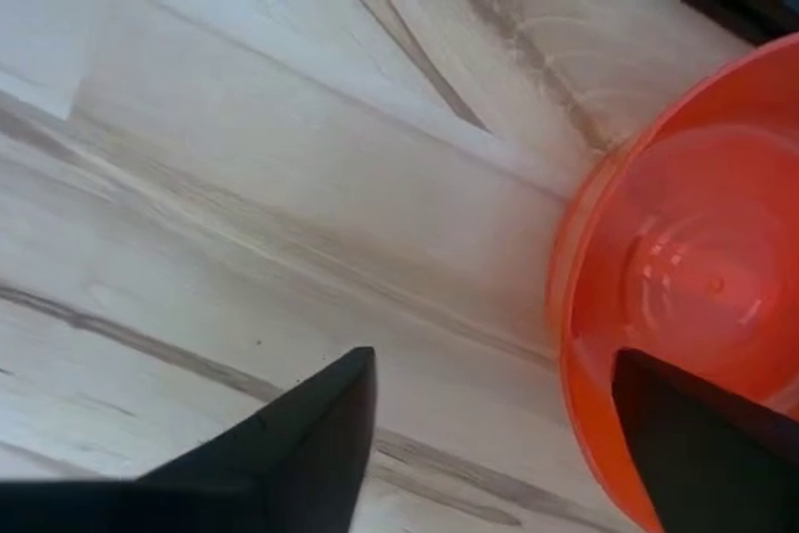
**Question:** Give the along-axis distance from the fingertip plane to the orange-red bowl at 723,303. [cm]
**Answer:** 3.5

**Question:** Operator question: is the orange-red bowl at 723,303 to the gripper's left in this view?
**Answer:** Nope.

